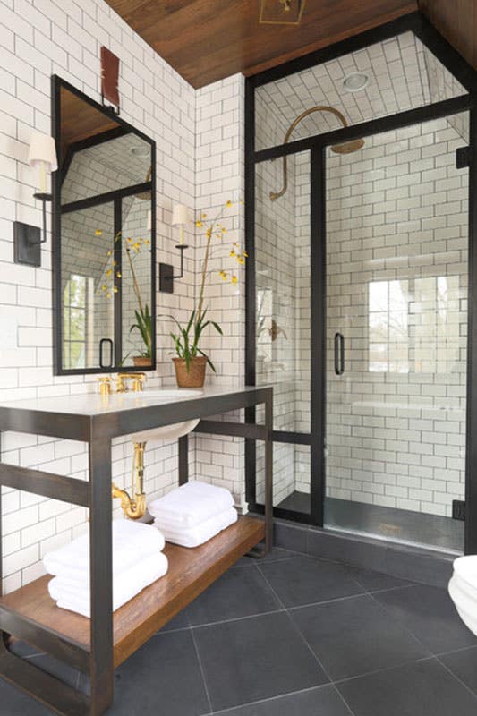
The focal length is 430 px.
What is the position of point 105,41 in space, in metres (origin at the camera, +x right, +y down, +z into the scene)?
(-0.67, -1.58, 2.15)

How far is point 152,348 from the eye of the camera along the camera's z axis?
8.11 ft

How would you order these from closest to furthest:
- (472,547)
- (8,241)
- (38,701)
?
(38,701), (8,241), (472,547)

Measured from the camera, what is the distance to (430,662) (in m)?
1.59

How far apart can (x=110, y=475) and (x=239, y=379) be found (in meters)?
1.46

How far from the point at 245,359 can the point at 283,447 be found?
600 millimetres

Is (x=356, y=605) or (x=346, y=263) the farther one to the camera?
(x=346, y=263)

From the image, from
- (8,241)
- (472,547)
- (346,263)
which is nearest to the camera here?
(8,241)

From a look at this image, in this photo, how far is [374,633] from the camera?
1.76 metres

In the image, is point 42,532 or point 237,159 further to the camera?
point 237,159

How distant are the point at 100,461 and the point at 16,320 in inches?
31.0

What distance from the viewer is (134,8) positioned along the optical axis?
2178mm

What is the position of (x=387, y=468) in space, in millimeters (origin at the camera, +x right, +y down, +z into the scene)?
(888, 661, 2566)

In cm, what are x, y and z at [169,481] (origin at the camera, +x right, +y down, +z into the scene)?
(-43, 76, 265)

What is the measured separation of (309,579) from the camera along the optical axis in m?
2.20

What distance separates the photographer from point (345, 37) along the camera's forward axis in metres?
2.41

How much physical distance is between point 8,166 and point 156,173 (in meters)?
0.97

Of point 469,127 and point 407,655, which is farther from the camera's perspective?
point 469,127

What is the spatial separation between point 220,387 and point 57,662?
1411 millimetres

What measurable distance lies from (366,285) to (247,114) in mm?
1337

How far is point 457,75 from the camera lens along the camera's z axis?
84.9 inches

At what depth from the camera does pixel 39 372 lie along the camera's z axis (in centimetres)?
182

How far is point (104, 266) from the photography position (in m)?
2.12
